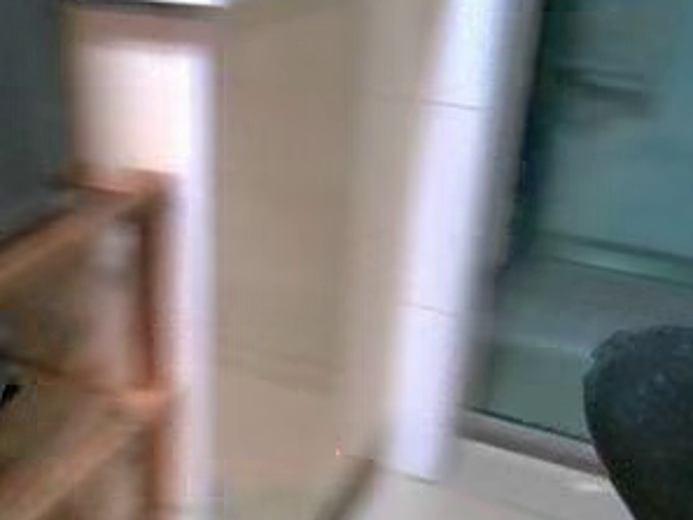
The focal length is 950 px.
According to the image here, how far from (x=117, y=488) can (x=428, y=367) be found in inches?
23.07

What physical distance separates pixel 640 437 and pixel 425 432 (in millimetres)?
1280

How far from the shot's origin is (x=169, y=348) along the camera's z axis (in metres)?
0.781

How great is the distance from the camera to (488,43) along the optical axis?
1.135 meters

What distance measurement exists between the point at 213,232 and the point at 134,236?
63mm

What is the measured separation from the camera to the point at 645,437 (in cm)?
9.5

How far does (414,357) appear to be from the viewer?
131.2 cm

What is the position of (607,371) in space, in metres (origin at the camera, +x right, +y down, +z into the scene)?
(0.026, 0.011, 0.101)

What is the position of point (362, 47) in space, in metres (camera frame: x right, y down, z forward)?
(0.013, -0.205, 0.927)

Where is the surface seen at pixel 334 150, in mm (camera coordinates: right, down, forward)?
(-14, -106, 928)

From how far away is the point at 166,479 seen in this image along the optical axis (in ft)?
2.721

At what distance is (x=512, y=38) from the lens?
1.169 meters

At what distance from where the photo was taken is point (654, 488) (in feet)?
0.309

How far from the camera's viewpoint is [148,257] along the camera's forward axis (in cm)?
74.2

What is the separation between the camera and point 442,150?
47.04 inches
